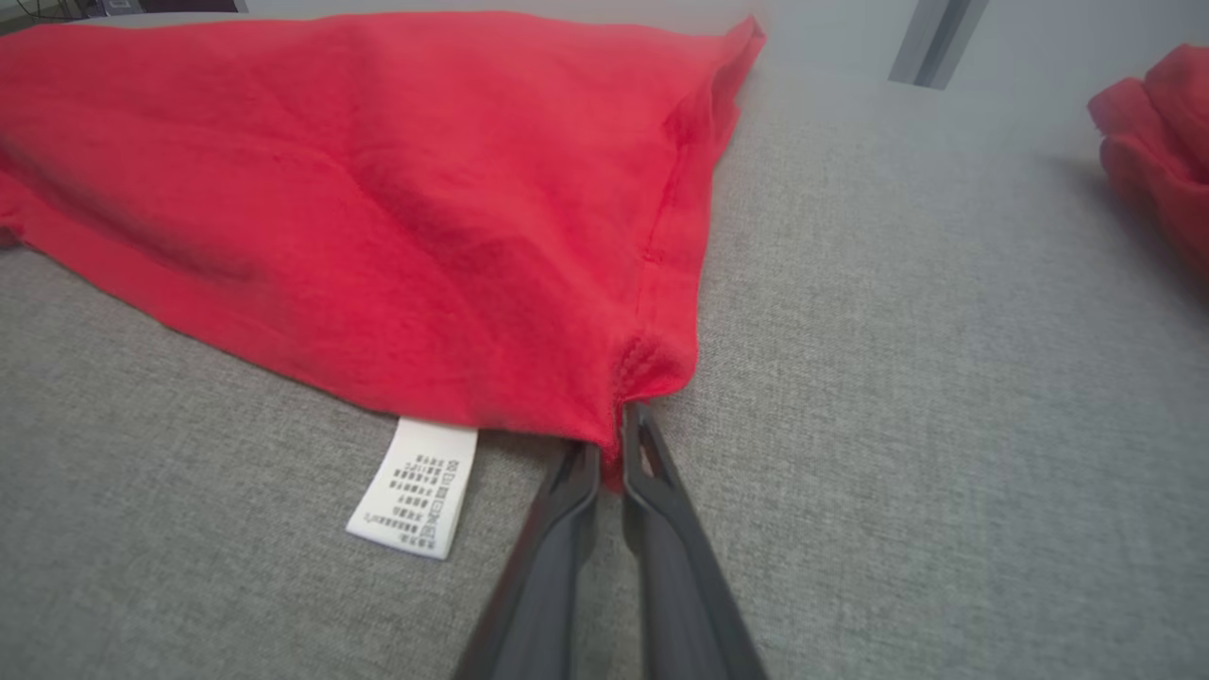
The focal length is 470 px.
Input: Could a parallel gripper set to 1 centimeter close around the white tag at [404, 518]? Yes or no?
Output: No
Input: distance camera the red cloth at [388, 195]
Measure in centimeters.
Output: About 14.2 centimeters
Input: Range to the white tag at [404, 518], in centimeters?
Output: About 10.8 centimeters
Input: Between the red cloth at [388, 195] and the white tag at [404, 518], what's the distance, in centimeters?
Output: About 9.4 centimeters
